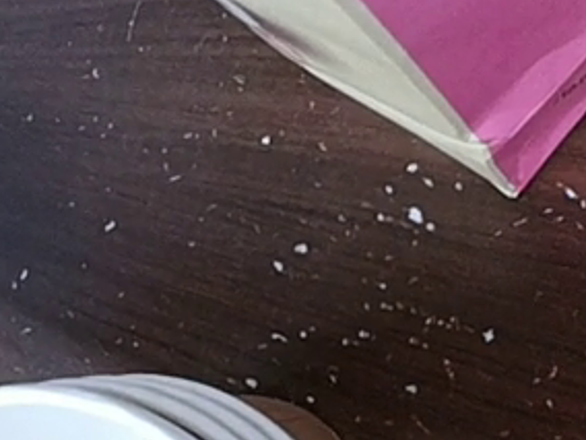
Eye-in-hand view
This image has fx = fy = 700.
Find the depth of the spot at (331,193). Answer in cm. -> About 23.3 cm.
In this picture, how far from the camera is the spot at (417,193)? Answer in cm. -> About 22.1 cm.
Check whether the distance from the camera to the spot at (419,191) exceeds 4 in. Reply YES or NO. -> YES.
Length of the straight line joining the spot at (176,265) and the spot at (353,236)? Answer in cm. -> About 6.8 cm.
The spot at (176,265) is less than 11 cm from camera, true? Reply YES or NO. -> NO.
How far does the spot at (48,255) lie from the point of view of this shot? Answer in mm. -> About 281 mm.
